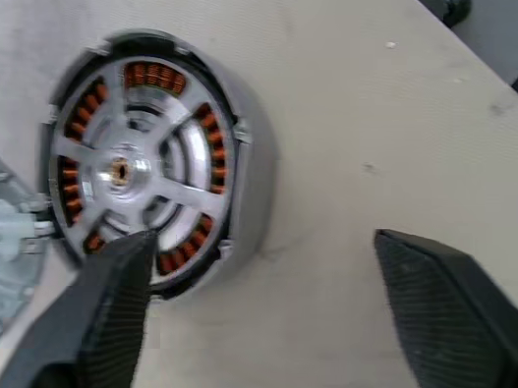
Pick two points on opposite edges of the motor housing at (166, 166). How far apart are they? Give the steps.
Actual span ≈ 8.1 cm
Endpoints: (55, 118), (270, 211)
Span in pixels = √((270 - 55)² + (211 - 118)²) = 234 px
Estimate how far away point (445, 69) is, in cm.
10.5
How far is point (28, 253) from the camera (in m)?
0.128
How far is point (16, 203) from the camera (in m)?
0.128
